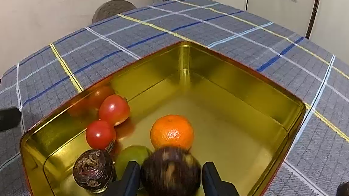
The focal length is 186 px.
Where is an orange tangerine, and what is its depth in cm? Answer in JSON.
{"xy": [171, 131], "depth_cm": 15.7}
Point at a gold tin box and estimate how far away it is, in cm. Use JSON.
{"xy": [247, 108], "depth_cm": 21.3}
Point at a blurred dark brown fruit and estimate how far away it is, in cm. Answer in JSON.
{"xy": [171, 177], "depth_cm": 10.1}
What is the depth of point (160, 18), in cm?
42.9
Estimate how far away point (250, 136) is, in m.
0.186
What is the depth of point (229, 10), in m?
0.489
